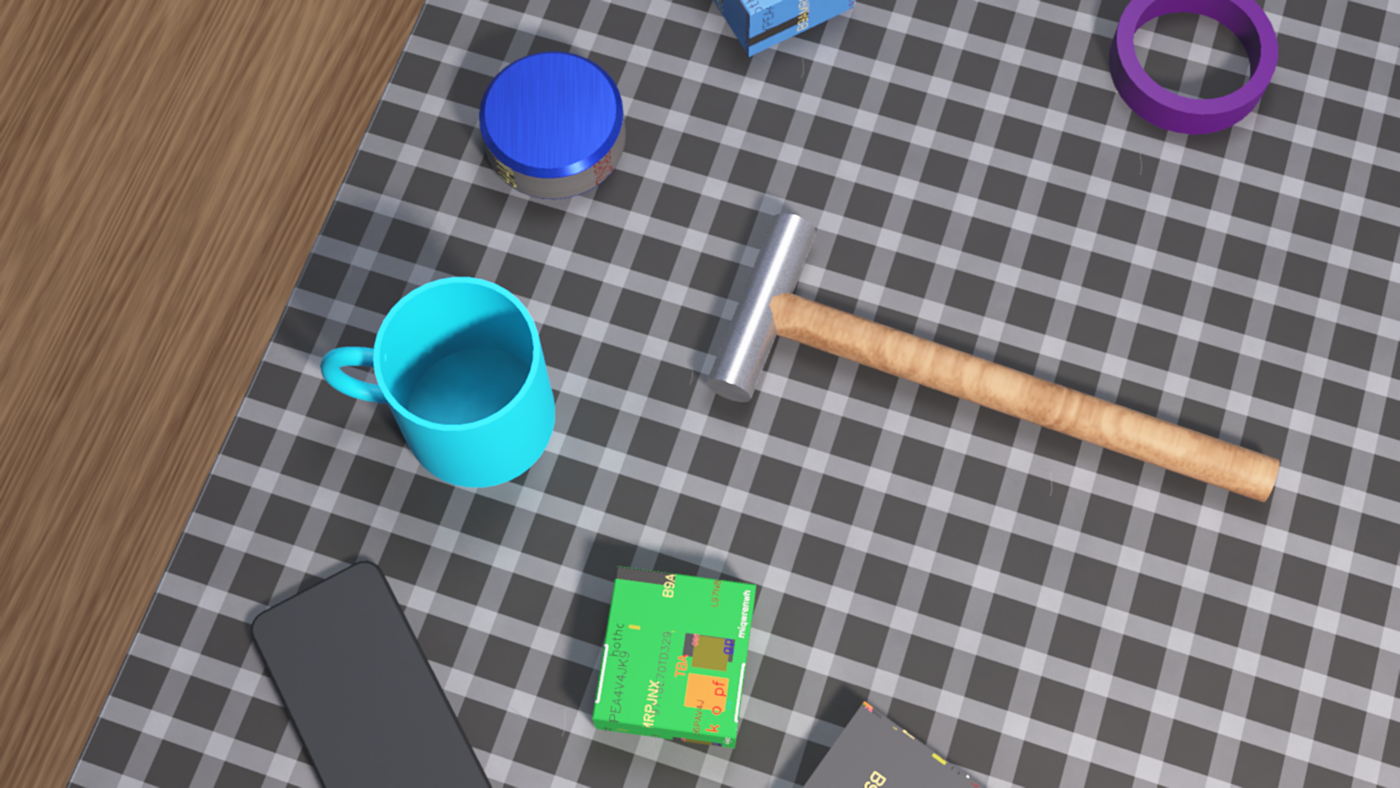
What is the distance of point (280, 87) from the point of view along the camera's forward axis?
6.478 feet

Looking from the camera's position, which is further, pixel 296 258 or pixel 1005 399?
pixel 296 258

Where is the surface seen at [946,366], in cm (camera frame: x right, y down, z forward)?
(13.7, -1.5, 99.7)

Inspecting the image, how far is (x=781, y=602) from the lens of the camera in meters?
0.976

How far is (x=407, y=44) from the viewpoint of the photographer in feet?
3.626

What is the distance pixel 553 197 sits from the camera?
41.68 inches

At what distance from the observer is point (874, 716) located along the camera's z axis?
934mm

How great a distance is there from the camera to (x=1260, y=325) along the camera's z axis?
1.032 m

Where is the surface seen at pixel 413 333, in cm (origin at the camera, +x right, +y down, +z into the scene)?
(-15.6, -3.3, 97.4)

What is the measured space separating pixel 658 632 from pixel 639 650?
0.045ft

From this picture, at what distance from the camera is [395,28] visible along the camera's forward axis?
2000mm

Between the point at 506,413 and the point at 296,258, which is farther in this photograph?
the point at 296,258

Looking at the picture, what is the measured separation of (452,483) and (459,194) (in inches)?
7.16

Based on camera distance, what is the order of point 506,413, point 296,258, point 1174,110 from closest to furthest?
point 506,413 < point 1174,110 < point 296,258

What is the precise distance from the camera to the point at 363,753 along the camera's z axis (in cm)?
94.1

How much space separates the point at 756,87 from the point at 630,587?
33.1 cm

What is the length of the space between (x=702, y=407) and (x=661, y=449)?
0.112 feet

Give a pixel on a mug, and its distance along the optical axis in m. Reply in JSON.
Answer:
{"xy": [458, 380], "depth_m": 1.020}
